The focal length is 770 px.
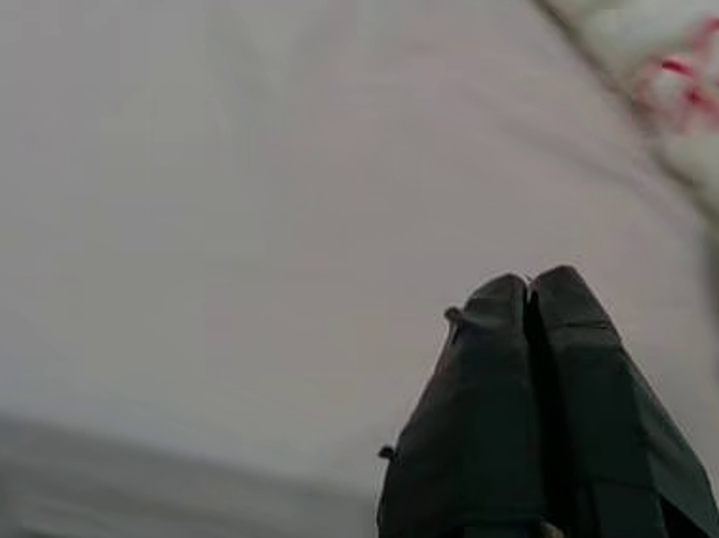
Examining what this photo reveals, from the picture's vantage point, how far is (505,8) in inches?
13.18

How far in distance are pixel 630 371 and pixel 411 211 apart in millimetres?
236

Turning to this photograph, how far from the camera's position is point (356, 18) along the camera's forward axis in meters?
0.344

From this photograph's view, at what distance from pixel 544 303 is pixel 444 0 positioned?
28.0 cm

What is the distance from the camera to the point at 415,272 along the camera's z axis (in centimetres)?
30.2

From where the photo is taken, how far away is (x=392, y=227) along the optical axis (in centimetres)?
30.9

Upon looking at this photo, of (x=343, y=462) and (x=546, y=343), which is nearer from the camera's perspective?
(x=546, y=343)

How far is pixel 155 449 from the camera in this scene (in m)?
0.304

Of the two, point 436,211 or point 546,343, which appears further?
point 436,211

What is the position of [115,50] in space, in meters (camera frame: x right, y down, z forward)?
(-0.109, -0.099, 0.355)

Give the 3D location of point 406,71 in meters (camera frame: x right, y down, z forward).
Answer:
(0.020, -0.086, 0.332)

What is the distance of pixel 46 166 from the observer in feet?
1.115

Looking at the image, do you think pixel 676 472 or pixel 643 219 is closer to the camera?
pixel 676 472

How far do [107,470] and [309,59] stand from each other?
18.8cm

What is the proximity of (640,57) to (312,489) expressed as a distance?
8.19 inches

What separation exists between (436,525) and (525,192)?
0.832 feet

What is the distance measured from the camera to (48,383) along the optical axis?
311 mm

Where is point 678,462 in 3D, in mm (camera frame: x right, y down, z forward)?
(30, 18, 70)

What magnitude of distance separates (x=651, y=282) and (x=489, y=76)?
0.111 metres

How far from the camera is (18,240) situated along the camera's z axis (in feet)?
1.083

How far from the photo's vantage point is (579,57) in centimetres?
32.1
